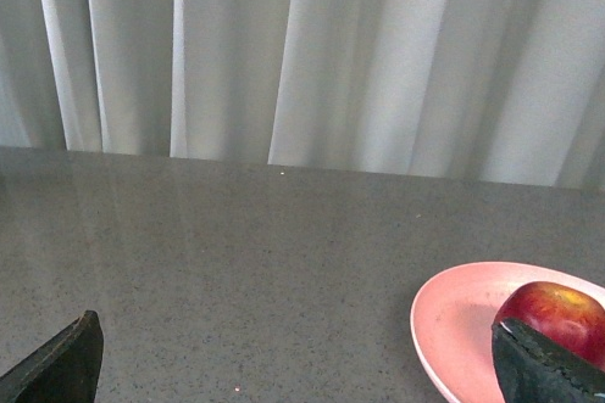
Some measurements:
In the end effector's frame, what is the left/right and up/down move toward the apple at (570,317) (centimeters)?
right 22.9 centimeters / down 16.5 centimeters
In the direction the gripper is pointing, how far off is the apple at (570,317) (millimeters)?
about 198 millimeters
